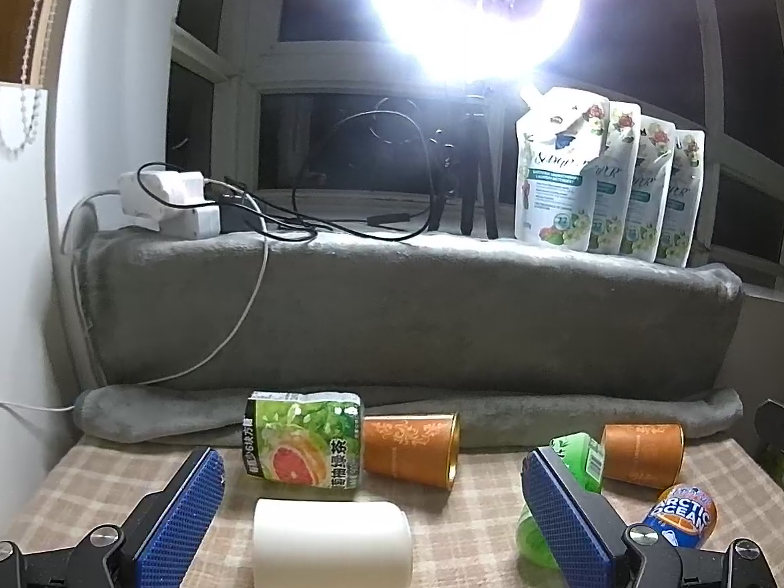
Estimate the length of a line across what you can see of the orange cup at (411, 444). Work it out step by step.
True span ≈ 5.7 cm
Endpoints: (411, 416), (411, 480)
Span in pixels = 480 - 416 = 64 px
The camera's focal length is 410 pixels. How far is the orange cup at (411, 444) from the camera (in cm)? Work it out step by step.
Depth = focal length * true span / span in pixels = 410 * 5.7 / 64 = 36.5 cm
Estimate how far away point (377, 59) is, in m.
0.931
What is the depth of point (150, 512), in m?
0.079
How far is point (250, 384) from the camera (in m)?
0.435
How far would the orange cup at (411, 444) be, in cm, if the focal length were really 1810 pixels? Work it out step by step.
Depth = focal length * true span / span in pixels = 1810 * 5.7 / 64 = 161.2 cm
